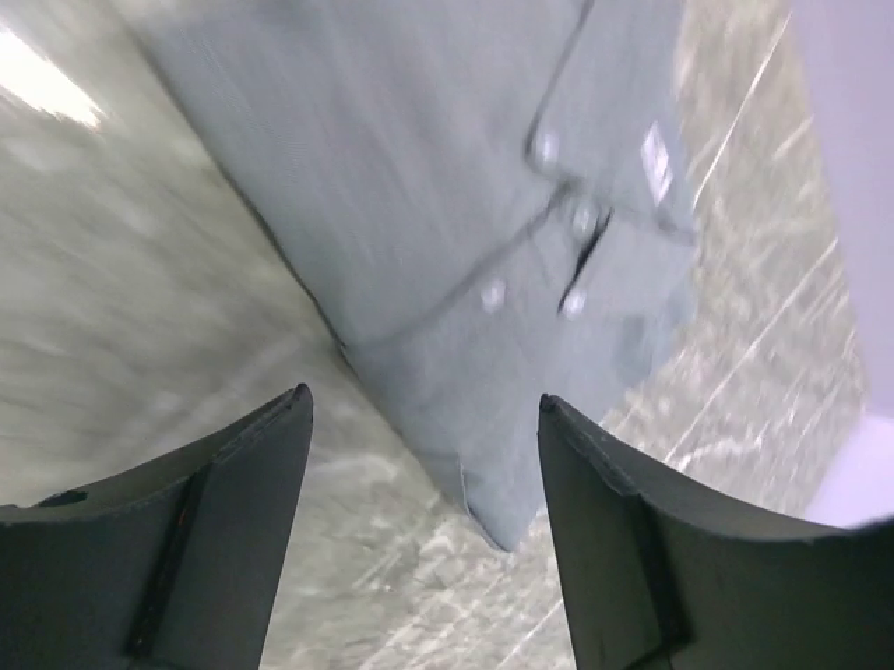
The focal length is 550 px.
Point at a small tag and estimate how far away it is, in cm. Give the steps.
Position in the image: (657, 161)
Edge pixels: (648, 131), (664, 194)
Size in the image = √((664 − 648)² + (194 − 131)²) = 65 px
Real size ≈ 3.4 cm
Depth = focal length × real size ÷ size in the image = 550 × 3.4 ÷ 65 = 28.8 cm
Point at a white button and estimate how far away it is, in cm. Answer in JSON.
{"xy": [495, 292], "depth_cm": 23.1}
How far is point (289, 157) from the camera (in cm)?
19.6
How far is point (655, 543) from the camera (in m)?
0.067
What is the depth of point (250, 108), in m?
0.187
